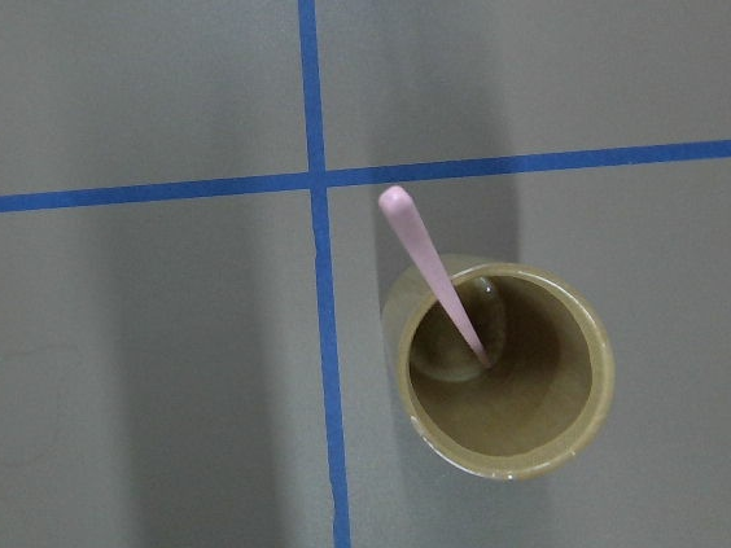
The scene depth at the tan cup is 27 cm.
Edge to edge, the tan cup spans 8 cm.
